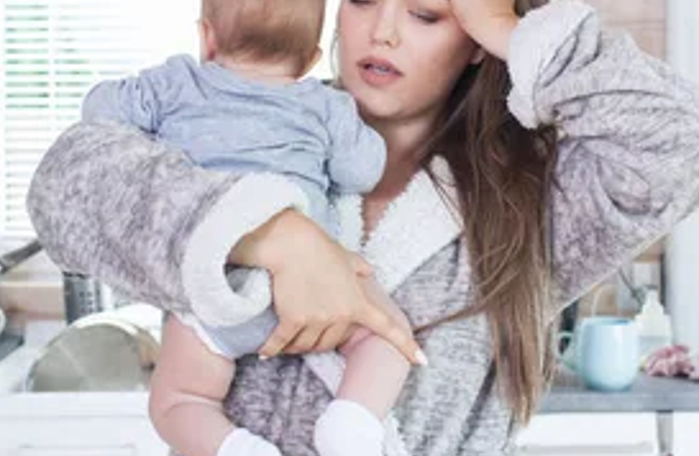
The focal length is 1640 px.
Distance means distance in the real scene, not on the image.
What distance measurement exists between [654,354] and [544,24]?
162 cm

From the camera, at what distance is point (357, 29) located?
58.7 inches

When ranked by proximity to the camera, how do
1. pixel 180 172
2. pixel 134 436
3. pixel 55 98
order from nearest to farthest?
pixel 180 172 < pixel 134 436 < pixel 55 98

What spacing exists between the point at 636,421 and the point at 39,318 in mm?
1211

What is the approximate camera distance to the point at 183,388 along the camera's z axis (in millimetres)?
1443

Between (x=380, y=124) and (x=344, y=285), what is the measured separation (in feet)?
0.92

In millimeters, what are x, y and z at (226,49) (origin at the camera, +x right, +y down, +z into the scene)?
(-118, -171, 1575)

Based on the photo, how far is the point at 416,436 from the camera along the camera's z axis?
1445 millimetres

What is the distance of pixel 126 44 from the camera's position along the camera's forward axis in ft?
10.7

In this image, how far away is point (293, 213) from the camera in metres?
1.36

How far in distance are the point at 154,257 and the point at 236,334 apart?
12 cm

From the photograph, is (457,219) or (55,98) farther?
(55,98)

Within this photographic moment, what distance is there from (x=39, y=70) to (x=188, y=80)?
5.95 ft

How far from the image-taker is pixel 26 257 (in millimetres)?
3044

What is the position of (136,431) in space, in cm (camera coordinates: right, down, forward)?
(-35, 33, 267)

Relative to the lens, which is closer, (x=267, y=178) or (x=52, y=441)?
(x=267, y=178)

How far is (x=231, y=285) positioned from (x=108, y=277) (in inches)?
4.1

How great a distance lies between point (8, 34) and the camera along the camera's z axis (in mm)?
3271

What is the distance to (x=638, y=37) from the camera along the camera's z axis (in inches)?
126

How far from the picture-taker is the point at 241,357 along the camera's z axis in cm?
146

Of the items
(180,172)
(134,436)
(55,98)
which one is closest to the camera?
(180,172)

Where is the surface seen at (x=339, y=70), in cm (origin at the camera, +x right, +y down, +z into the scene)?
(-1, -15, 156)
